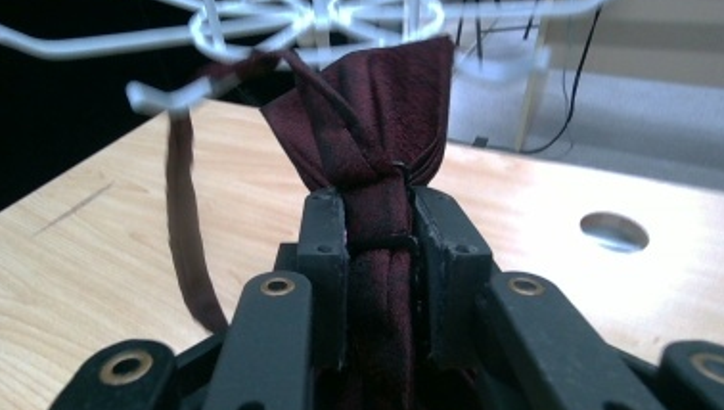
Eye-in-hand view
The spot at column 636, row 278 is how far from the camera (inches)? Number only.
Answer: 12.0
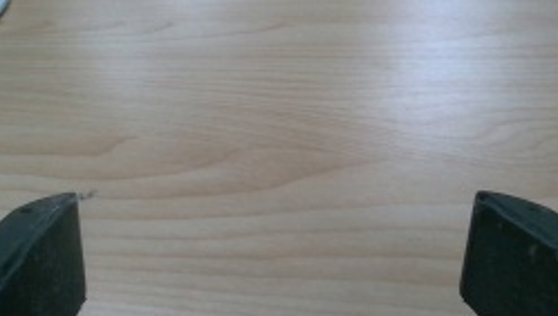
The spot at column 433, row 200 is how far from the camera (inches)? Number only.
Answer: 6.9
